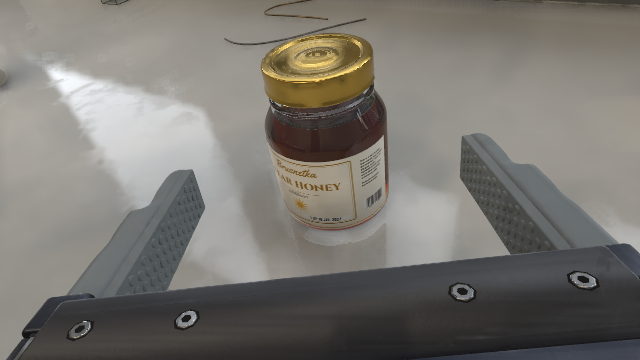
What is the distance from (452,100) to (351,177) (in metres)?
0.170

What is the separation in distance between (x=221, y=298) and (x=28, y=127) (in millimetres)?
435

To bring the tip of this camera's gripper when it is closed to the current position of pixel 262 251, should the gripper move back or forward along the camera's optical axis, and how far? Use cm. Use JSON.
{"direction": "forward", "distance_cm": 6.9}

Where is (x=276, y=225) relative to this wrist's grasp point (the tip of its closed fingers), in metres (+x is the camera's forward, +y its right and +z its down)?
(0.083, -0.031, 0.032)

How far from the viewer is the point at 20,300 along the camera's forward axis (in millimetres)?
230

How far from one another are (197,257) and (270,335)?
7.24 inches

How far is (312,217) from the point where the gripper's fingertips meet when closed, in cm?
6.9

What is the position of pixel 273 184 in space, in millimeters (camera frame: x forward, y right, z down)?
(278, -33, 3)

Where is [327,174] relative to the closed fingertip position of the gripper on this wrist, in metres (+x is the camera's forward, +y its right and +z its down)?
(0.038, 0.001, 0.000)

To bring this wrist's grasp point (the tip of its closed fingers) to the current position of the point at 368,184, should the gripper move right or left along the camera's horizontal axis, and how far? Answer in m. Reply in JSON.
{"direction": "right", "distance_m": 0.024}

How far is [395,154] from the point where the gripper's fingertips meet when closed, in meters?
0.133

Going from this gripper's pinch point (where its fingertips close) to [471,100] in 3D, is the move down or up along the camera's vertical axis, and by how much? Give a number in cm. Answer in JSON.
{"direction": "up", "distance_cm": 6.4}

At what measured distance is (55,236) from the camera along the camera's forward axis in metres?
0.268

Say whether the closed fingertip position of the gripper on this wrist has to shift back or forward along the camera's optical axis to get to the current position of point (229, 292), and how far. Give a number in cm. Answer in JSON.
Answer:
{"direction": "back", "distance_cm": 8.7}

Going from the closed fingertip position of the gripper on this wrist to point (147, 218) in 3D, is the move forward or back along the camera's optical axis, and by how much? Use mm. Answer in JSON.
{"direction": "back", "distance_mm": 34}

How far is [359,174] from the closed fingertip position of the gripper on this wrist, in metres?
0.047

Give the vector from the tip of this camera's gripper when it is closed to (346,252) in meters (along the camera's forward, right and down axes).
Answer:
(0.060, 0.012, 0.045)

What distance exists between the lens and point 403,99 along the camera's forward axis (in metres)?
0.341

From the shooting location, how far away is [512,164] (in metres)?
0.128

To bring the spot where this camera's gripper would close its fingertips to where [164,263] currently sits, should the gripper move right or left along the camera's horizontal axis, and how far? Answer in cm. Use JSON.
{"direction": "left", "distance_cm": 5.4}
